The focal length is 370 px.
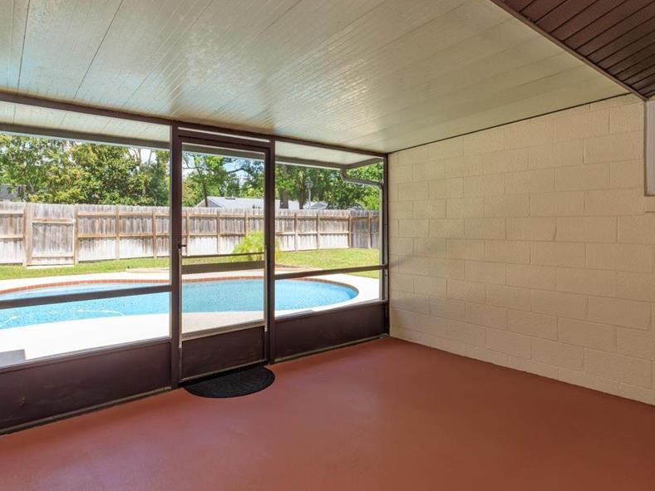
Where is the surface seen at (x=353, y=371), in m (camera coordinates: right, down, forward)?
(0.24, 1.24, 3.77)

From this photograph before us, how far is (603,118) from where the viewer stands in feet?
10.9

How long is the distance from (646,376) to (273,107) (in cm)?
365

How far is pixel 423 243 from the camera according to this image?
468cm

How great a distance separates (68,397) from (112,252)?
135 centimetres

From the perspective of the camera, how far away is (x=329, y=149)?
14.7 ft

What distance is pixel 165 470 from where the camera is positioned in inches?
82.9

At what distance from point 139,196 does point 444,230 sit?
3.35 metres

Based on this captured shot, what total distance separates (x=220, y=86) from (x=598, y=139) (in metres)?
3.12

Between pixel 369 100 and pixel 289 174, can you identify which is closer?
pixel 369 100

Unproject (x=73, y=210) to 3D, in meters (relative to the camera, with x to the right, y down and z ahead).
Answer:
(-2.32, -0.32, 3.19)

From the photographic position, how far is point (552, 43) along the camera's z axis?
7.32ft

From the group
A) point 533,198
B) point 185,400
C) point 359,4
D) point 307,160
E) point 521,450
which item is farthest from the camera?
point 307,160

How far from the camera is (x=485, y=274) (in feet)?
13.5

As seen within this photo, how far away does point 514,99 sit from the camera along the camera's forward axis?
317 cm

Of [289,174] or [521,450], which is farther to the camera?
[289,174]

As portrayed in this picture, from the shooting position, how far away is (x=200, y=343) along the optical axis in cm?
345

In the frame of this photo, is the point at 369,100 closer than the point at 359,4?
No

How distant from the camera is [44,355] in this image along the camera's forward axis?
2600 millimetres

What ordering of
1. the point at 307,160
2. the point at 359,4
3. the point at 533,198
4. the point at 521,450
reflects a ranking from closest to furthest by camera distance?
the point at 359,4, the point at 521,450, the point at 533,198, the point at 307,160

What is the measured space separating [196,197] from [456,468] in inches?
113

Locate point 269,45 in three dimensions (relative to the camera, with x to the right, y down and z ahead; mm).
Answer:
(-325, -1115, 2022)

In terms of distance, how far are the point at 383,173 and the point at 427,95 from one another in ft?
6.80
